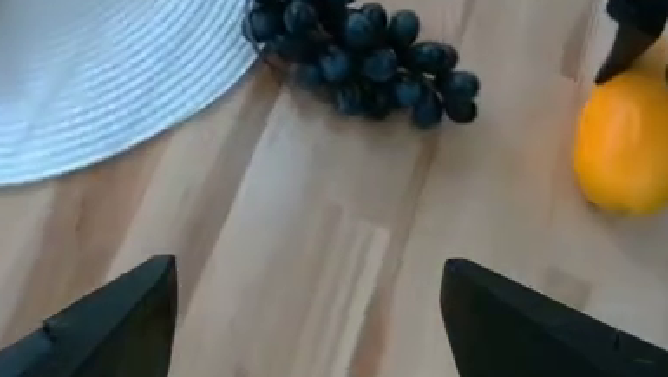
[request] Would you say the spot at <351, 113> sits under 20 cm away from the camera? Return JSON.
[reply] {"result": false}
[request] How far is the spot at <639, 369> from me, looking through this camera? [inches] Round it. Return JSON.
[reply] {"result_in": 3}
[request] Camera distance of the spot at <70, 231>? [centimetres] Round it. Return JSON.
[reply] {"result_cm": 27}
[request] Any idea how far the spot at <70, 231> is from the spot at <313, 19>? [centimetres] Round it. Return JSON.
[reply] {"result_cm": 16}
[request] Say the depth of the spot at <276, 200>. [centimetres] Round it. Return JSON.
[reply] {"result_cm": 30}
